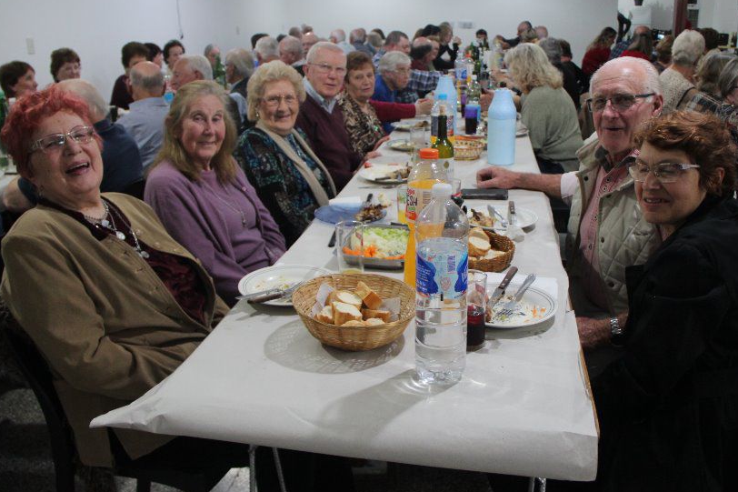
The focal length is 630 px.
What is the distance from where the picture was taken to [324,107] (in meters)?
3.43

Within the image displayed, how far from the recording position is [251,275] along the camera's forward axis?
65.1 inches

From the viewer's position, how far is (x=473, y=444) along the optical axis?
39.6 inches

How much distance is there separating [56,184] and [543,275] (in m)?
1.26

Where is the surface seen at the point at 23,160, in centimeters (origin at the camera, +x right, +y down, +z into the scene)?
(-86, -21, 157)

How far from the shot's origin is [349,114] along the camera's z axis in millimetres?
3853

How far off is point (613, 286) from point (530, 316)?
0.60 metres

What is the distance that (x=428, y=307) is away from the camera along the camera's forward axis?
1150 millimetres

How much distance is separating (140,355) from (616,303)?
1.33 meters

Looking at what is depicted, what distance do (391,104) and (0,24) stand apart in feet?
11.3

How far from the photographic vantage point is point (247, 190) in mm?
2381

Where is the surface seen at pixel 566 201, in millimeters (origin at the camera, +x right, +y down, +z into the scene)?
(802, -181, 2533)

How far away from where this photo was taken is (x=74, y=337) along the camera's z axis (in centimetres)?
133

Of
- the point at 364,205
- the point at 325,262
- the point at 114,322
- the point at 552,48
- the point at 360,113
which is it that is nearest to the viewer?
the point at 114,322

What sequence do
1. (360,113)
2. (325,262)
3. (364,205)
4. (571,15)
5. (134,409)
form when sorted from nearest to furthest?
(134,409), (325,262), (364,205), (360,113), (571,15)

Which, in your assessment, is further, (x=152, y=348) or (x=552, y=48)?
(x=552, y=48)

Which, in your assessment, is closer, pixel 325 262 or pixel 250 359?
pixel 250 359

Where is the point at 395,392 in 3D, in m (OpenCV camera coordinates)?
(0.05, 0.26, 1.12)

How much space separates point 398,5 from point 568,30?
360 centimetres

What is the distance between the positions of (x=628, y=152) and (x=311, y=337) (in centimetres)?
129

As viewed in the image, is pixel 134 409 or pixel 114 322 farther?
pixel 114 322

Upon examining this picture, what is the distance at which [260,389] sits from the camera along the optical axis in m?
1.14

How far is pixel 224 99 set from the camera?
2331 millimetres
